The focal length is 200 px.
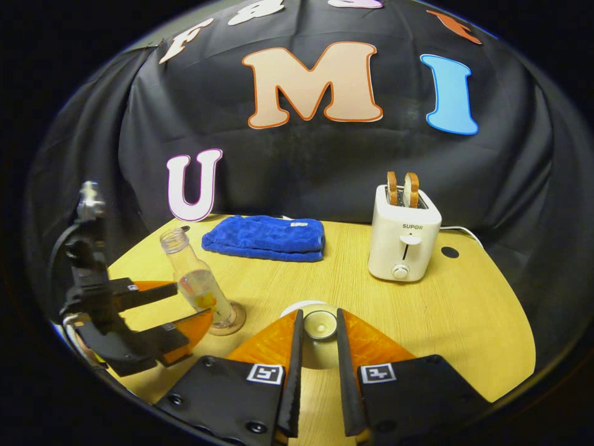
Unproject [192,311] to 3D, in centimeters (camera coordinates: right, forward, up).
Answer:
(-21.3, 31.8, -19.4)

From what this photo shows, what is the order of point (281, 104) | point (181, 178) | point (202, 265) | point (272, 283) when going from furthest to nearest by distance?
point (181, 178), point (281, 104), point (272, 283), point (202, 265)

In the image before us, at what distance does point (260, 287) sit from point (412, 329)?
1.001ft

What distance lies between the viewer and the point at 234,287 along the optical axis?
0.390 m

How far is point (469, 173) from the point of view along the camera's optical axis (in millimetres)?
383

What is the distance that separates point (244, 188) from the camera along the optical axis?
0.686 meters

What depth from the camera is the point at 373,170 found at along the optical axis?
1.715 feet

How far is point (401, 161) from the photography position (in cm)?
47.8

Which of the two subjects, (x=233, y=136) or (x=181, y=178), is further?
(x=181, y=178)

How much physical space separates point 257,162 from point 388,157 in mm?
408

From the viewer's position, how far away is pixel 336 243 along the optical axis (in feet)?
1.733

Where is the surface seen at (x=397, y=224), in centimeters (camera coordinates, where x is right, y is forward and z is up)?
(16.9, 30.5, -0.2)

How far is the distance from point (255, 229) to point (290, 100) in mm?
431

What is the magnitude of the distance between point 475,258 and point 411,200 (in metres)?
0.289

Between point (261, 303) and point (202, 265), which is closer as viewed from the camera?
point (202, 265)

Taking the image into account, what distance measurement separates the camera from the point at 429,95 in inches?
13.25

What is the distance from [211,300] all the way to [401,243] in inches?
12.95

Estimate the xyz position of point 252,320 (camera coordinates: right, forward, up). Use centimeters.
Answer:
(-8.4, 30.7, -19.3)

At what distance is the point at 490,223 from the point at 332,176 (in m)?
0.547

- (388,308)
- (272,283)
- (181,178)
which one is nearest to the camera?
(388,308)

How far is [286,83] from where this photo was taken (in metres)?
0.430

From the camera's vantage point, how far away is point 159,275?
427 millimetres

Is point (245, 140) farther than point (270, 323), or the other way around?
point (245, 140)
